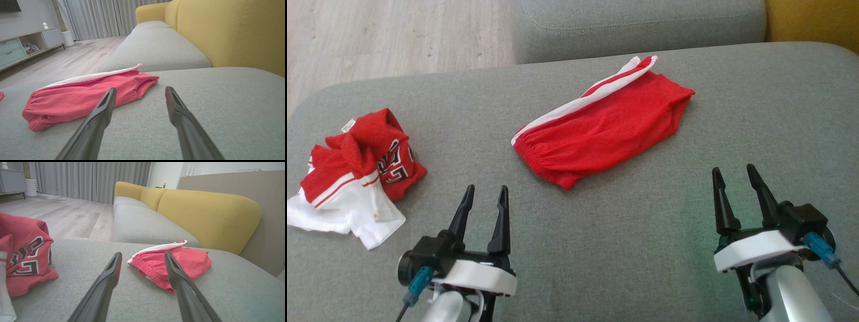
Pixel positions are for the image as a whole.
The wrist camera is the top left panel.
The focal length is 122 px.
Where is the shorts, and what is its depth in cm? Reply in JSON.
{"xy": [87, 98], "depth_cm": 24.4}
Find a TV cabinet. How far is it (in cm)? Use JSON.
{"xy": [18, 47], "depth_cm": 179.6}
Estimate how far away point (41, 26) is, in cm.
257.8
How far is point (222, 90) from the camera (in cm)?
28.4
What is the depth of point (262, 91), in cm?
26.7
